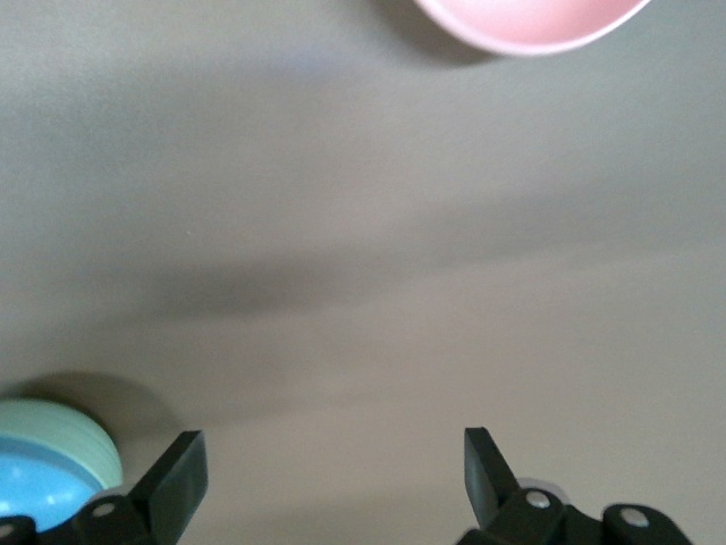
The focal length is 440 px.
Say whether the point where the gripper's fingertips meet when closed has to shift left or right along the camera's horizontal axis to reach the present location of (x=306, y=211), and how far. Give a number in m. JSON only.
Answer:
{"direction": "left", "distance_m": 0.024}

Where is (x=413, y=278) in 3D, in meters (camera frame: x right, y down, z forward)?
(0.031, 0.003, 0.288)

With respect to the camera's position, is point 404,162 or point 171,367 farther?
point 171,367

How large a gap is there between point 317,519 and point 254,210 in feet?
0.977

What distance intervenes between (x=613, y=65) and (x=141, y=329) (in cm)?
32.6

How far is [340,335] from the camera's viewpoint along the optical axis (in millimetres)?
305

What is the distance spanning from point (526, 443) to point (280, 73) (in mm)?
338

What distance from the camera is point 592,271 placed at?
0.966ft

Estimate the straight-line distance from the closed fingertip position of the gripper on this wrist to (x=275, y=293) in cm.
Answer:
14.0

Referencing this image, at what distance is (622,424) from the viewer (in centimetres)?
36.6

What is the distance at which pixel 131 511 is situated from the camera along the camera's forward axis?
102 mm

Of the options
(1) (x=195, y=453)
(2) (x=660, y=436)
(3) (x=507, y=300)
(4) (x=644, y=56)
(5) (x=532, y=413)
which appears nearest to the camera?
(1) (x=195, y=453)

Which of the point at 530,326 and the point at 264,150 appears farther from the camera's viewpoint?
the point at 530,326

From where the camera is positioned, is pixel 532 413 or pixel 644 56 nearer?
pixel 644 56

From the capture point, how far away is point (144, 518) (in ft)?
0.357

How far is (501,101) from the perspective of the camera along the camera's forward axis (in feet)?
0.785

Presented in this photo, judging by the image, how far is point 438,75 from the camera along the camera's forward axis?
0.756 ft

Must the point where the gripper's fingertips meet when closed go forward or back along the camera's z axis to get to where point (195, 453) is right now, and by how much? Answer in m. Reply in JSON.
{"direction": "back", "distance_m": 0.025}

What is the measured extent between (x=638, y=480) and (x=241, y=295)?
0.396 meters

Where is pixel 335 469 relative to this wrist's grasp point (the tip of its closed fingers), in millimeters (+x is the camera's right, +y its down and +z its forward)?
(-15, 105, 205)

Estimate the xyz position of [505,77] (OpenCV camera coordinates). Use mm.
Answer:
(75, -105, 233)

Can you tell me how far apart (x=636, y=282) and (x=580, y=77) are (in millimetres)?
147

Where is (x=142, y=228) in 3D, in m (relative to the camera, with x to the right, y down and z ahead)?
(-0.133, -0.027, 0.260)

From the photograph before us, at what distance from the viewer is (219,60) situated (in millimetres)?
221

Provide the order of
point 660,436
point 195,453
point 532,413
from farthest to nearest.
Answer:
point 660,436
point 532,413
point 195,453

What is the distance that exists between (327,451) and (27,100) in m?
0.305

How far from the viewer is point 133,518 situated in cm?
9.9
